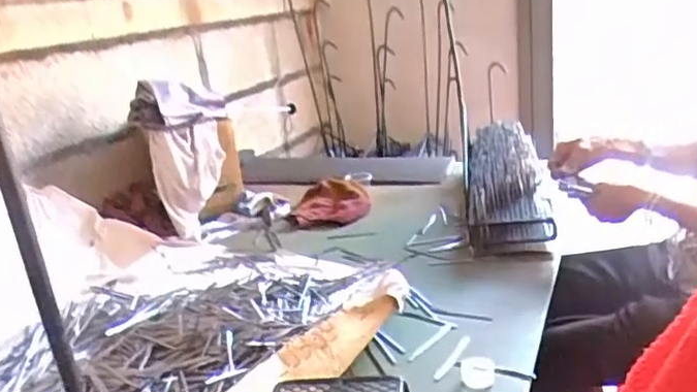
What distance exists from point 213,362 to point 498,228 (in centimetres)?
57.4

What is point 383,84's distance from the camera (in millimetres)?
2409

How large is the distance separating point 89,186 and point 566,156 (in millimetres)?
1107

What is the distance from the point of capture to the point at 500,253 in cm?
113.6

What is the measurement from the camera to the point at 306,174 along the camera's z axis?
1.81 meters

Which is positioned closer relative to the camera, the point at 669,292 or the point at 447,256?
the point at 669,292

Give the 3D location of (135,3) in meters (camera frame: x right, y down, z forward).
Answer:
(-0.560, -0.506, 1.691)

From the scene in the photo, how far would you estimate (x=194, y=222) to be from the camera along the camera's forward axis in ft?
4.87

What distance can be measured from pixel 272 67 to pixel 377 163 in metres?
1.01

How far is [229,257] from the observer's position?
4.237ft

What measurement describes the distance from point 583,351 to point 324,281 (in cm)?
45.1

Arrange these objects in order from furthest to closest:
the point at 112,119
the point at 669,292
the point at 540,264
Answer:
the point at 112,119 > the point at 540,264 > the point at 669,292

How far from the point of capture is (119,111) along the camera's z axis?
5.568 feet

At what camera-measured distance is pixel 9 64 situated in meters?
1.34

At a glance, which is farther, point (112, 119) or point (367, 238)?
point (112, 119)

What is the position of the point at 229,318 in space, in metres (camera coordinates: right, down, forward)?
(-0.174, 0.180, 0.918)

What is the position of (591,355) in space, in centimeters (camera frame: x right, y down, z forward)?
(40.2, 26.5, 102.5)

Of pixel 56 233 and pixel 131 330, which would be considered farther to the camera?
pixel 56 233

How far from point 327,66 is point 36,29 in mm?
1301

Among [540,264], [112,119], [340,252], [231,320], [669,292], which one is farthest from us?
[112,119]

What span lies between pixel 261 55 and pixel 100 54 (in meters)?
0.98

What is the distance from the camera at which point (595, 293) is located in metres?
1.22

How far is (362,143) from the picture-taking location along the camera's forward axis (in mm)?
2674
